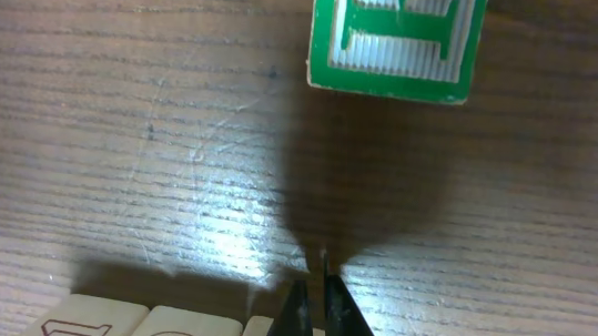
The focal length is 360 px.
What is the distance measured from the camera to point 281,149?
0.10 m

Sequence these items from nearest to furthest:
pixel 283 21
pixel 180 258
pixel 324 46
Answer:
pixel 324 46 < pixel 283 21 < pixel 180 258

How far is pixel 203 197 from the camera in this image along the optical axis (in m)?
0.11

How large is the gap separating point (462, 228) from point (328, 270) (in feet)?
0.13

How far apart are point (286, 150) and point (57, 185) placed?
7.2 centimetres

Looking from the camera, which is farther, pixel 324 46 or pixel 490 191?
pixel 490 191

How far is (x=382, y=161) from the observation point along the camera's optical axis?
0.315ft

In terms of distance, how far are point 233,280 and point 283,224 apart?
2.5 centimetres

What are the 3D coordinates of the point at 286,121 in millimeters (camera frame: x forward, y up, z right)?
(97, 12, -3)

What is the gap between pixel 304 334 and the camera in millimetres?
63

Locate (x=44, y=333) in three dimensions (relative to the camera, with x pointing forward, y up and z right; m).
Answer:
(0.102, -0.047, -0.072)

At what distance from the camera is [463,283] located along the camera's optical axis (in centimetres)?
10.2

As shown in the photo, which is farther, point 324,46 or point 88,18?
point 88,18

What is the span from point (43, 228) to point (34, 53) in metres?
0.05

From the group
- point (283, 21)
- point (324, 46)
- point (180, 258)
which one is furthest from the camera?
point (180, 258)

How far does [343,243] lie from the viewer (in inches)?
4.07

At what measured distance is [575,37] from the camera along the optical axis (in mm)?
83

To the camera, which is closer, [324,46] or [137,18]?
[324,46]

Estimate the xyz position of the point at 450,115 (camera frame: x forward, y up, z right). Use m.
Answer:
(0.091, 0.013, 0.039)

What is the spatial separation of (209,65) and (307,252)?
59mm

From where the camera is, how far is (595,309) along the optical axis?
0.10 m

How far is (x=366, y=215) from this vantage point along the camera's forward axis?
3.95 inches
